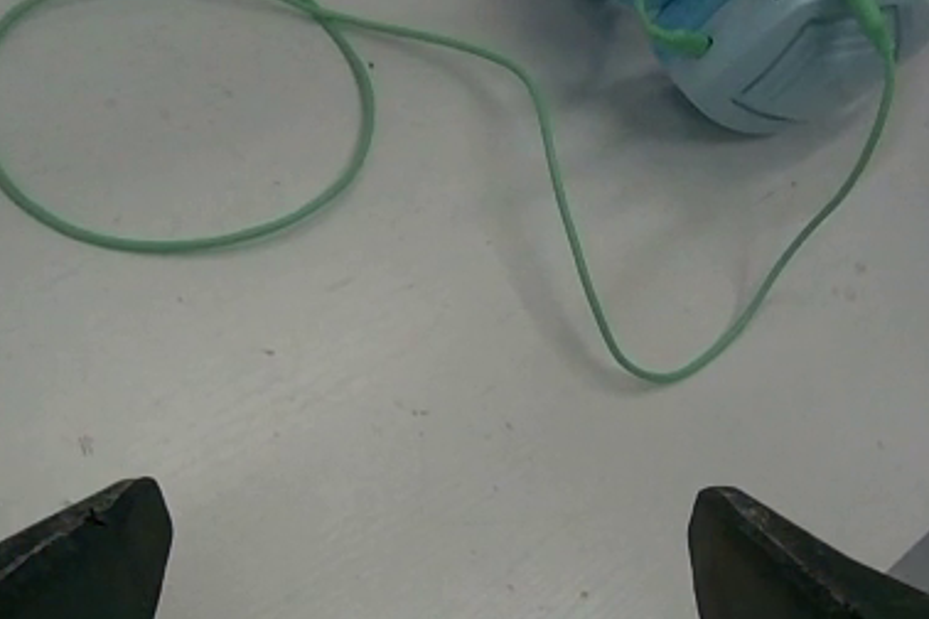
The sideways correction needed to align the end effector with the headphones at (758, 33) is 11.1 cm right.
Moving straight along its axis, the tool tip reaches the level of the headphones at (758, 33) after 23.9 cm.
